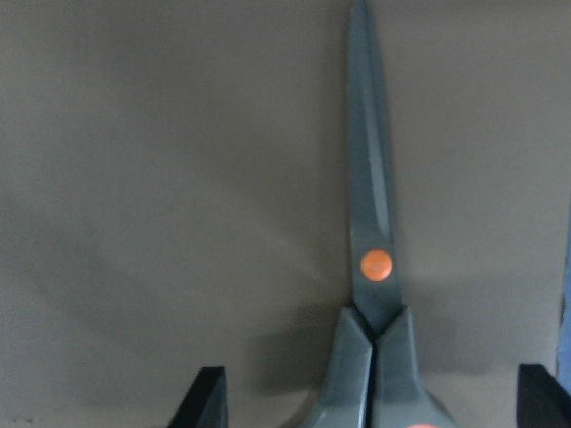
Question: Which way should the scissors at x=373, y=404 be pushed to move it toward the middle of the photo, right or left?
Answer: left

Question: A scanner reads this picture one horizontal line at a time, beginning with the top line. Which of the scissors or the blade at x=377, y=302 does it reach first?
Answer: the blade

